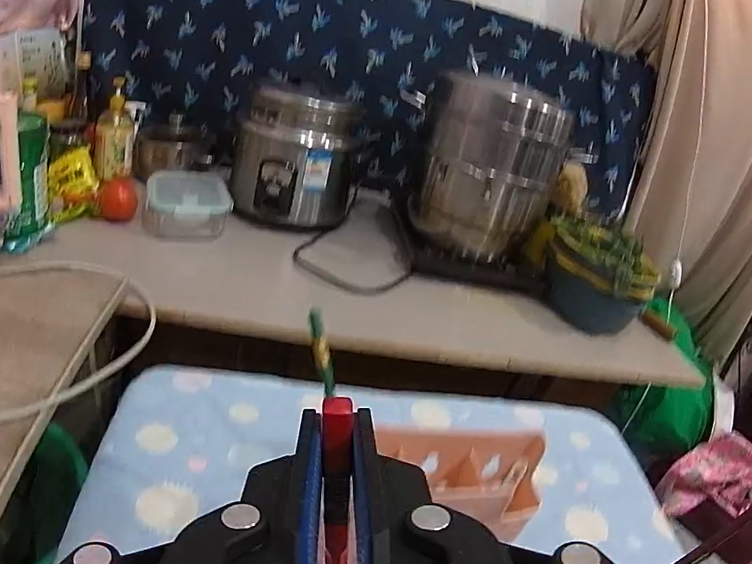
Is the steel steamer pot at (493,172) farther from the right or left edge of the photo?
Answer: Left.
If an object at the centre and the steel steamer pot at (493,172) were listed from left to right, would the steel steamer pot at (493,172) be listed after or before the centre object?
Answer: After.
